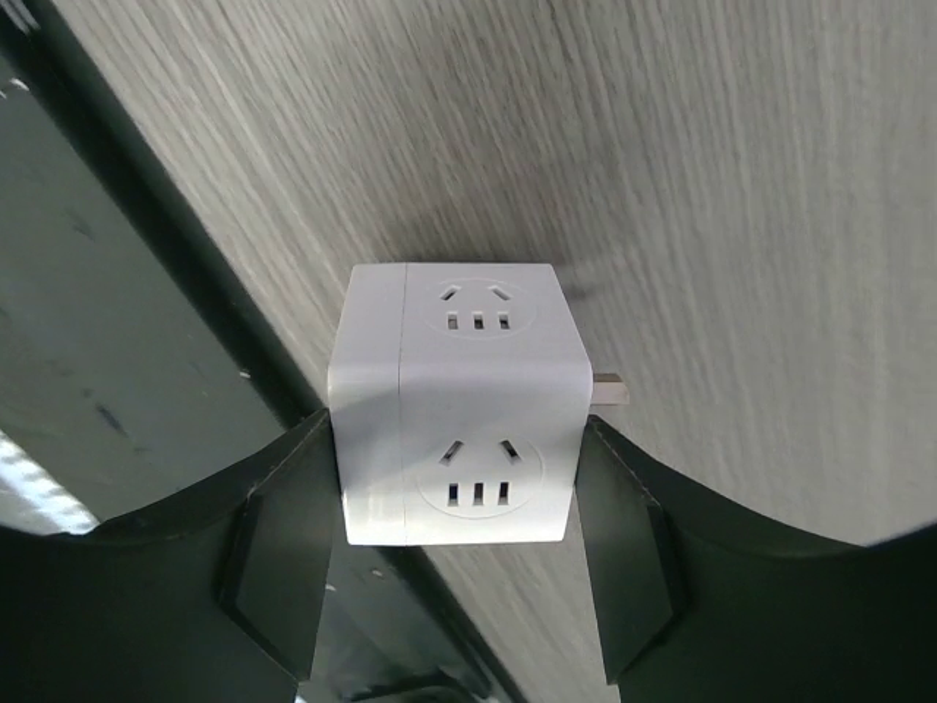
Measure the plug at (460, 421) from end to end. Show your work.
True size ≈ 7.5 cm
Edges: (460, 264), (460, 542)
Size in pixels = 542 − 264 = 278 px
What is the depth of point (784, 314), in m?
0.198
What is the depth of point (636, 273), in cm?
18.9
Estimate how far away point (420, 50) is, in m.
0.153
